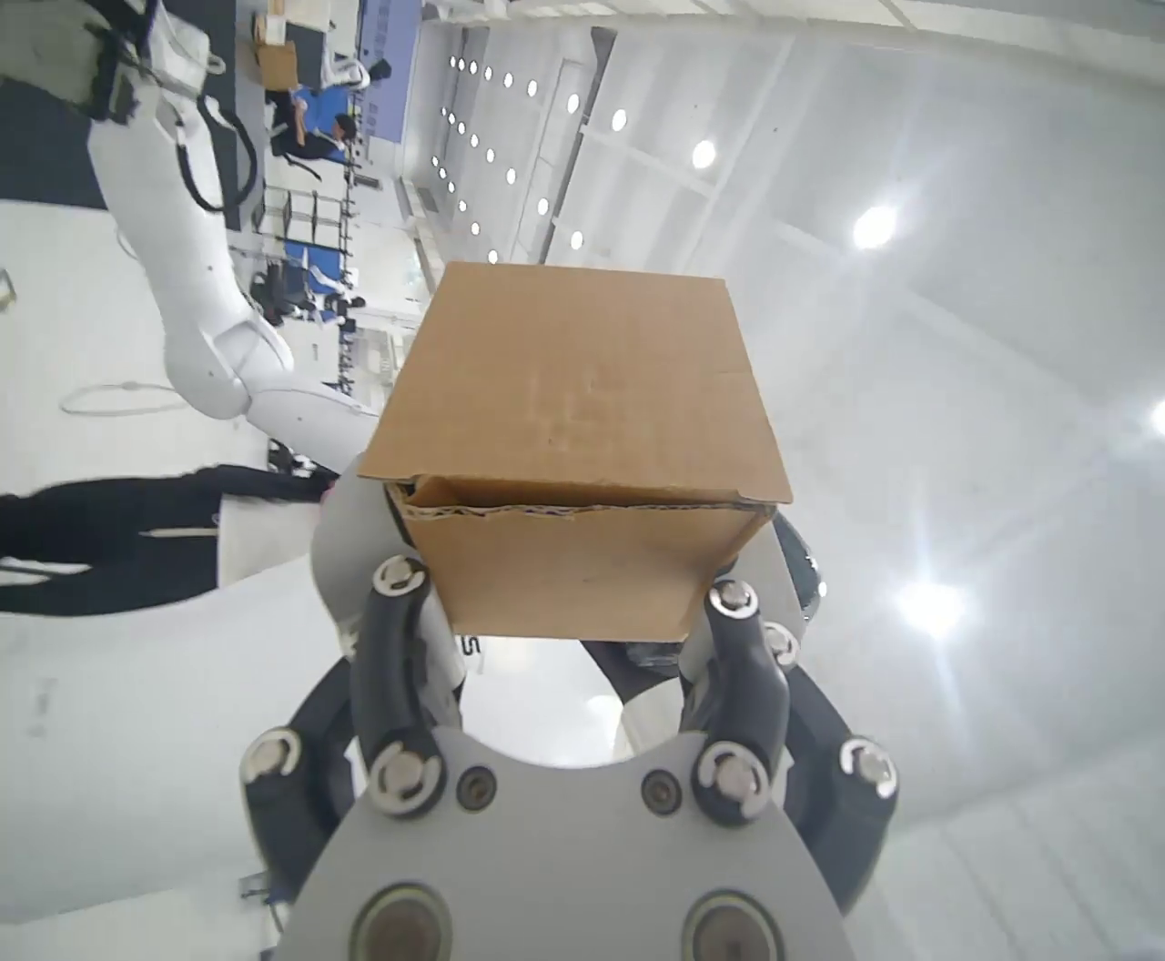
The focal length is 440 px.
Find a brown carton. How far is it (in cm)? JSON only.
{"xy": [572, 451], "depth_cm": 8.0}
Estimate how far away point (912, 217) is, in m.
4.44
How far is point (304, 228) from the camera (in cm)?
556.1
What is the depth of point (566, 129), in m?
6.87
